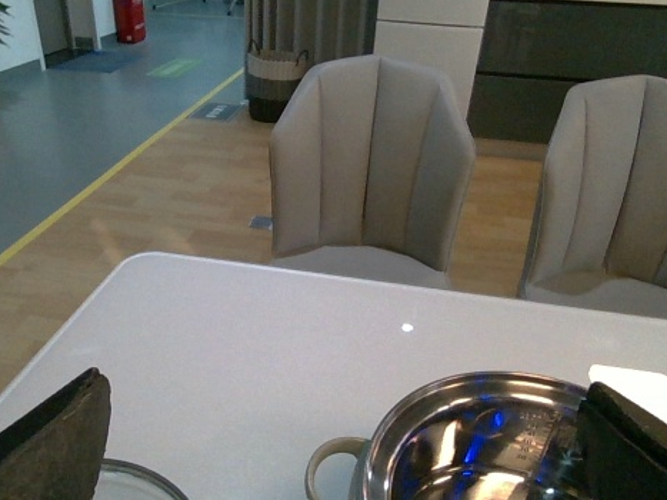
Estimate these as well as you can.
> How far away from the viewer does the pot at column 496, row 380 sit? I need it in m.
0.436 m
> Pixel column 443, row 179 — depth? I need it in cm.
137.2 cm
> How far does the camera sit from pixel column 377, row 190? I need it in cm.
149.5 cm
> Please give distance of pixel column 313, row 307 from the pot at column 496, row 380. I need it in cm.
35.9 cm
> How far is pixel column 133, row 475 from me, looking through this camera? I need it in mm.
489 mm
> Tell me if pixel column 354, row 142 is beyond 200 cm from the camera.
No
